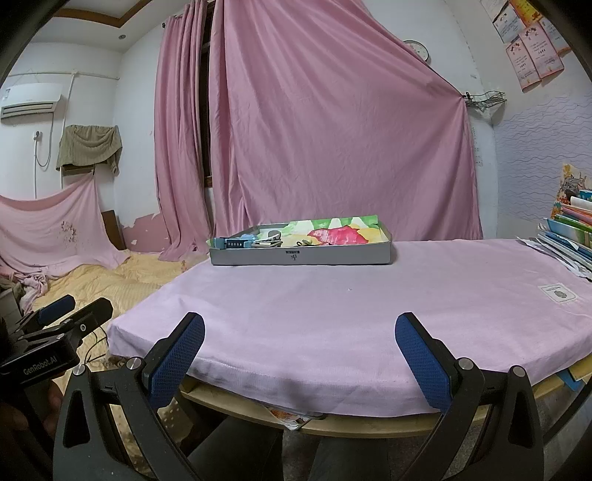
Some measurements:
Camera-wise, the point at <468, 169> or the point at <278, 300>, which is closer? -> The point at <278, 300>.
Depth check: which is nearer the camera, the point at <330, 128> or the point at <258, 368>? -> The point at <258, 368>.
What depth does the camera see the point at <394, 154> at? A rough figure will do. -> About 105 centimetres.
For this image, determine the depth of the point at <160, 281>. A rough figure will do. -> About 123 centimetres.
